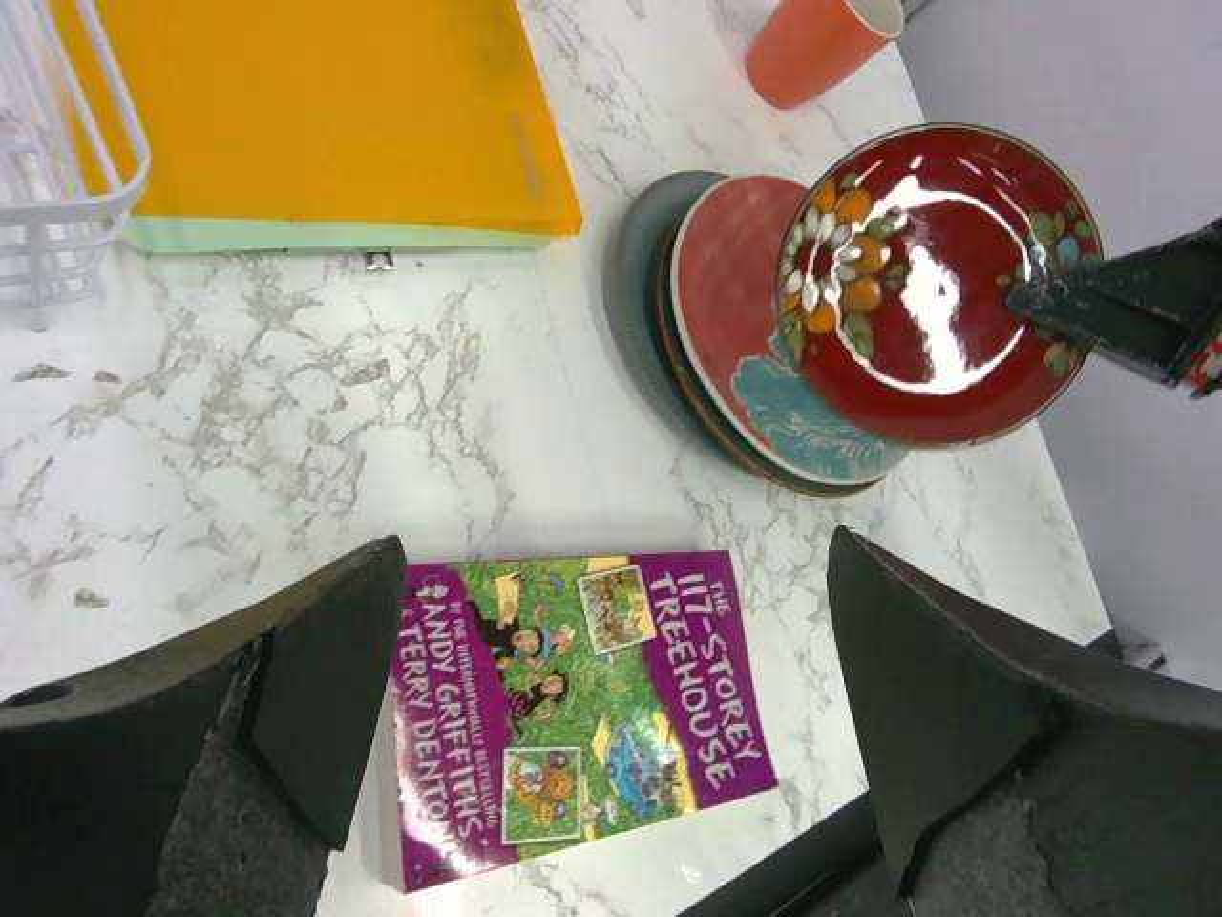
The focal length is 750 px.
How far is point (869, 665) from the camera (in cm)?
12.3
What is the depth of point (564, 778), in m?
0.334
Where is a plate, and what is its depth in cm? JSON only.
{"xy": [905, 249], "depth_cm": 36.5}
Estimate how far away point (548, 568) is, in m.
0.361
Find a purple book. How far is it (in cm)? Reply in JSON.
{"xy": [575, 698], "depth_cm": 34.9}
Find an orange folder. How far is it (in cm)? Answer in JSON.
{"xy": [287, 109], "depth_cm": 36.1}
